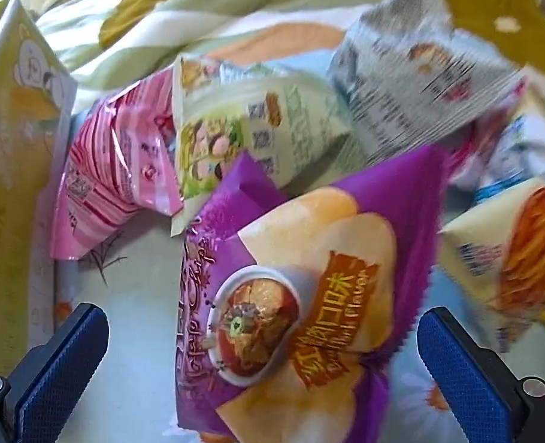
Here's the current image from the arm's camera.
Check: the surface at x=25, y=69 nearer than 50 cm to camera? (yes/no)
Yes

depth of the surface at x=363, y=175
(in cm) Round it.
11 cm

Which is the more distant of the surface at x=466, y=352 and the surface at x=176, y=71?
The surface at x=176, y=71

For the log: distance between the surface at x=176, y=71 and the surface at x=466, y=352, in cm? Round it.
22 cm

